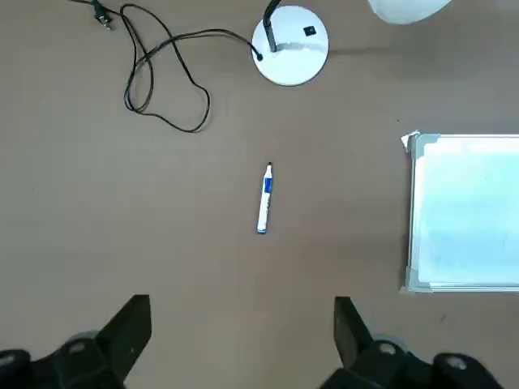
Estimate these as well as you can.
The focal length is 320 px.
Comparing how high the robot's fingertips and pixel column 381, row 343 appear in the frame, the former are higher.
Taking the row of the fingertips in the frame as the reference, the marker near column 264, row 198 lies above it.
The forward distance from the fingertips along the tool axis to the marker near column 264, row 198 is 44.1cm.
